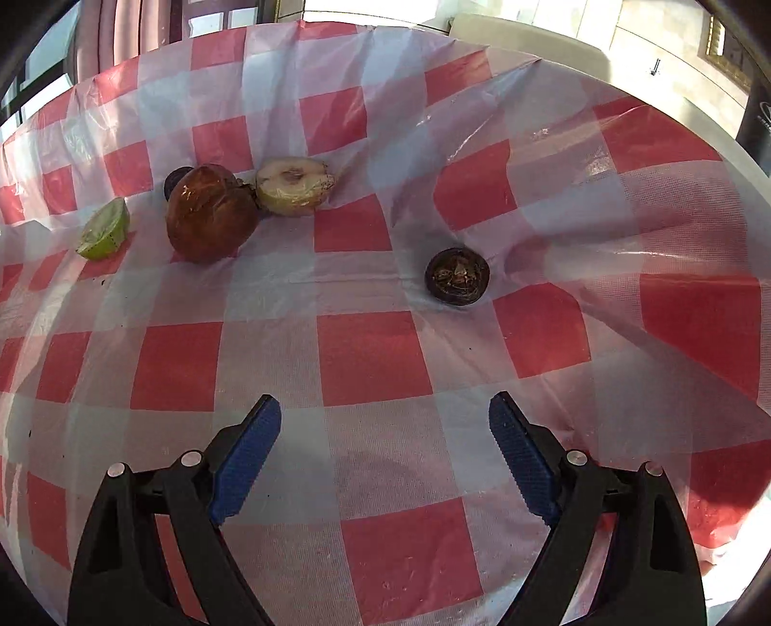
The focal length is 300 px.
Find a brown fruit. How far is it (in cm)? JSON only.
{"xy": [210, 215], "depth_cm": 14.2}
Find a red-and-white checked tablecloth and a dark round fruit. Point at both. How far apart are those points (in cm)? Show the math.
Red-and-white checked tablecloth: at (366, 357), depth ≈ 15.7 cm
Dark round fruit: at (457, 276), depth ≈ 17.3 cm
Offset across the image ≈ 6.9 cm
Depth offset = 17.3 − 15.7 = 1.6 cm
Distance = √(offset across the image² + depth offset²) = √(6.9² + 1.6²) = 7.1 cm
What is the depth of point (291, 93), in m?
0.187
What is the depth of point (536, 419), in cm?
14.7
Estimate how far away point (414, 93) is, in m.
0.185
